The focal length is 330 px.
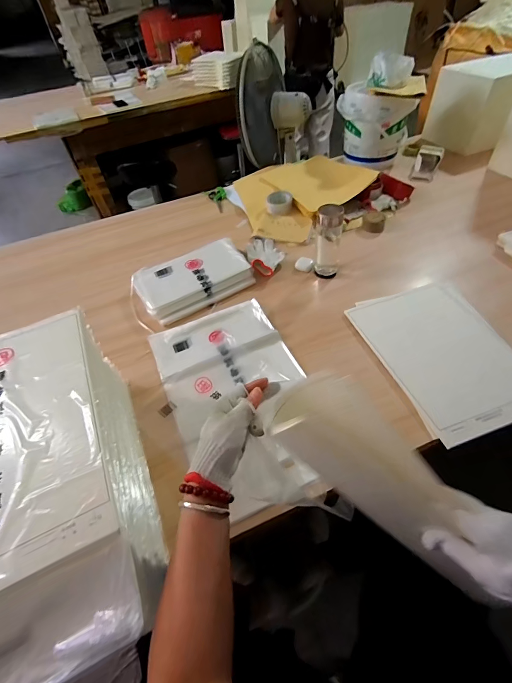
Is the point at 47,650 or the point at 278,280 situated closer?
the point at 47,650

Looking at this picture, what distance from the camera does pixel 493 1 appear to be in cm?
167.7

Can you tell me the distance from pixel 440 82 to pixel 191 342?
1.445m

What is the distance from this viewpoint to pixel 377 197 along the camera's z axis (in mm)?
1118

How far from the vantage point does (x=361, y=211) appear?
1.106 meters

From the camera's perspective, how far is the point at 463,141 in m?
1.315

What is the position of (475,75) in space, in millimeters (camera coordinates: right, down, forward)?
(788, -952, 1175)

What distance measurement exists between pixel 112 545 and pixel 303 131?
274.5 centimetres

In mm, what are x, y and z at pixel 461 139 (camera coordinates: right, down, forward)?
(823, -811, 1315)

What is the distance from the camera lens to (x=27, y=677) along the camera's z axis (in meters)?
0.296

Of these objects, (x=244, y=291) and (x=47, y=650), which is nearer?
(x=47, y=650)

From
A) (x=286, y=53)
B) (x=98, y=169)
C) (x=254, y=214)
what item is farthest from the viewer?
(x=98, y=169)

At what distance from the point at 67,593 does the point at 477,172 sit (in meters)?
1.552

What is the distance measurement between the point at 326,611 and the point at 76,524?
3.109ft

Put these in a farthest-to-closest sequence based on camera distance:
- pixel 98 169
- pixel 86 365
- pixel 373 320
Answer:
pixel 98 169 > pixel 373 320 > pixel 86 365

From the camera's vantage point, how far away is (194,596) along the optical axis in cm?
32.3

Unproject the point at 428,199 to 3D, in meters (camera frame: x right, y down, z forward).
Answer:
(0.585, -0.484, 1.115)

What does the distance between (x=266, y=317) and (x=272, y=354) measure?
0.117 metres

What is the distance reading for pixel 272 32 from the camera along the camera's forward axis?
6.875ft

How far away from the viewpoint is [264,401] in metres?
0.441

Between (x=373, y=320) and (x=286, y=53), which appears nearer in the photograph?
(x=373, y=320)

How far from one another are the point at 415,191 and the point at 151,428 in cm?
115.9

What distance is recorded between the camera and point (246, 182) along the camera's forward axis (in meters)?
1.311
